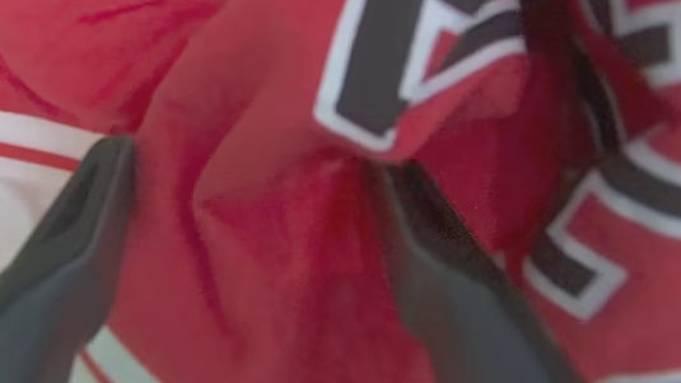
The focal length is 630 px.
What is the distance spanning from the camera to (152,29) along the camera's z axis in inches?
5.28

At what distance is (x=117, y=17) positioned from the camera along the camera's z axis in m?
0.136

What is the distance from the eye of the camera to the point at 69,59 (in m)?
0.135

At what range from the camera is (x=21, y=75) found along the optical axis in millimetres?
139
